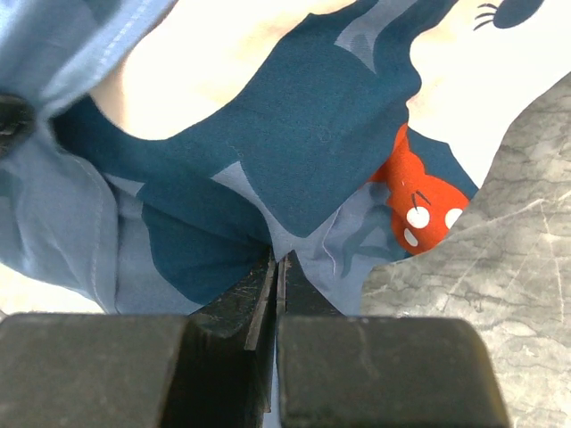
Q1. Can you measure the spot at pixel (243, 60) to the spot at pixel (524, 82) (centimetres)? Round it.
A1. Approximately 13 centimetres

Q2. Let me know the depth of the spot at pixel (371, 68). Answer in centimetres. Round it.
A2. Approximately 13 centimetres

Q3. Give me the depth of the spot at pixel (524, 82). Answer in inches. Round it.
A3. Approximately 6 inches

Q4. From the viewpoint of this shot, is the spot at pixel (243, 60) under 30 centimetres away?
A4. Yep

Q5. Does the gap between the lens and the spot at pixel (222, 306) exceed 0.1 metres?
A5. Nope

